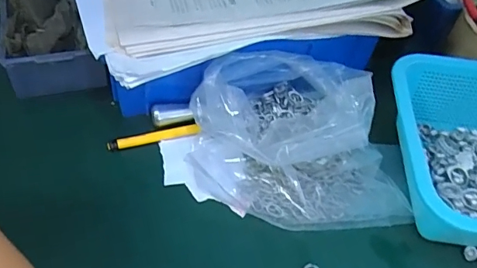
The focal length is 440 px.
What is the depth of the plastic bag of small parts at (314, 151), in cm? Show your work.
Edges: (186, 158), (382, 158)
Real size ≈ 17.0 cm
Apparent size = 382 - 186 = 196 px
Depth = focal length × real size / apparent size = 440 × 17.0 / 196 = 38.2 cm
